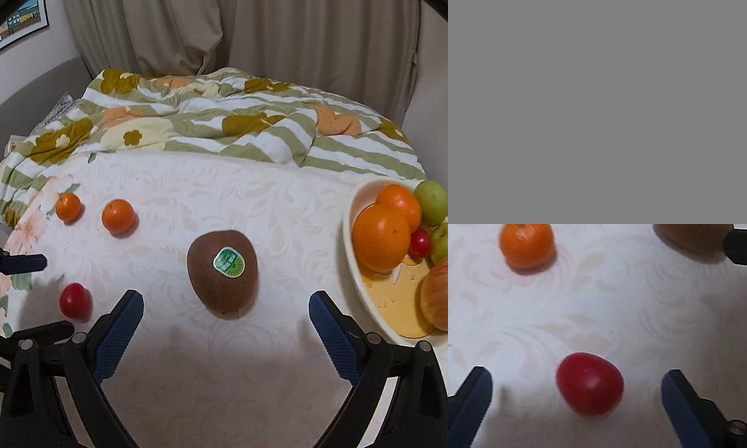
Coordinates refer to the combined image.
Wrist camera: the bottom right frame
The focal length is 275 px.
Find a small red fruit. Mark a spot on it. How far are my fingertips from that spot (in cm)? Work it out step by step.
Where the fingertips would meet: at (578, 371), depth ≈ 13.1 cm
Small red fruit: at (589, 390), depth ≈ 12.4 cm
Ahead = object depth − fingertip depth = 12.4 − 13.1 = -0.7 cm
Right of the fingertips ≈ 0.6 cm
Down from the fingertips ≈ 0.8 cm
Total distance = √(ahead² + right² + down²) = √((-0.7)² + 0.6² + 0.8²) = 1.2 cm
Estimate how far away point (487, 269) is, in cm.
18.1
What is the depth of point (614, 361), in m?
0.155
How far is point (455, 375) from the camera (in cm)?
14.5
